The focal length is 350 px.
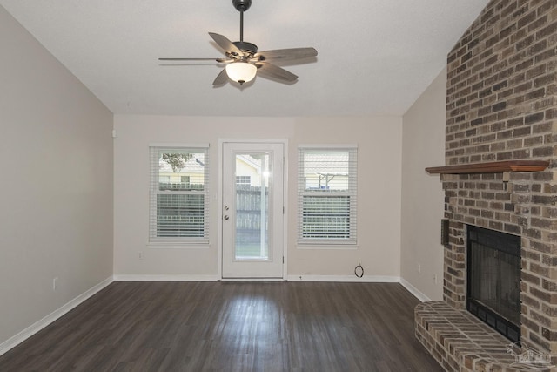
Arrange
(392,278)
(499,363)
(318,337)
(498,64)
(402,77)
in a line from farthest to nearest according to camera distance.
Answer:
(392,278), (402,77), (318,337), (498,64), (499,363)

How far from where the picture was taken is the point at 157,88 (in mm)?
4234

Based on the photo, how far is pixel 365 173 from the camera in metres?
5.00

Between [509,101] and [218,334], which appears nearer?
[509,101]

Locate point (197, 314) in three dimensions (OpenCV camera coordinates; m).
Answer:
(-0.87, 1.38, 3.74)

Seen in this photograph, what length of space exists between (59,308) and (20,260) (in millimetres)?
852

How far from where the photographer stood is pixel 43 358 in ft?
9.25

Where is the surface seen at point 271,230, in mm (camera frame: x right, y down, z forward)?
(-94, 639, 5027)

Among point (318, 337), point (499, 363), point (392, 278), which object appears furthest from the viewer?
point (392, 278)

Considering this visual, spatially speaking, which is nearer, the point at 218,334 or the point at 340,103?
the point at 218,334

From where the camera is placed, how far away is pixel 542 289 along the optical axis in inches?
87.1

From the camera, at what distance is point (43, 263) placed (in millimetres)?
3406

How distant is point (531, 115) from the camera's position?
2.35m

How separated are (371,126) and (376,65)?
133 cm

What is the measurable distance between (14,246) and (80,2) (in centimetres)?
214

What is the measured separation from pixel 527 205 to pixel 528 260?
37 centimetres

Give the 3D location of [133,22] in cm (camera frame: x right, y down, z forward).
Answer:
(-129, -145, 310)

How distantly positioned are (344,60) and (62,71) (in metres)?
2.98

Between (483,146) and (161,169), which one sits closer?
(483,146)

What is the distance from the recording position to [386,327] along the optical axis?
345 centimetres

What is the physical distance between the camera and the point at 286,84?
4.18 meters

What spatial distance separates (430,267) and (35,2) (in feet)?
15.1

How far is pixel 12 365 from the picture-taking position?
2707 millimetres
